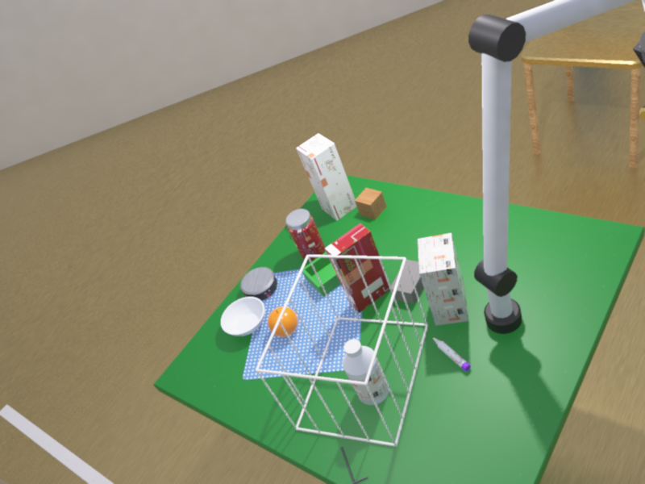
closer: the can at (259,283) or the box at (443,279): the box
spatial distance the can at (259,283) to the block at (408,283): 0.36 metres
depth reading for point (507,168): 0.96 metres
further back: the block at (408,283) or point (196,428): point (196,428)
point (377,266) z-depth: 1.29 metres
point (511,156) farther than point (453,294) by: 1.46 metres
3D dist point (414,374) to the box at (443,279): 0.19 metres
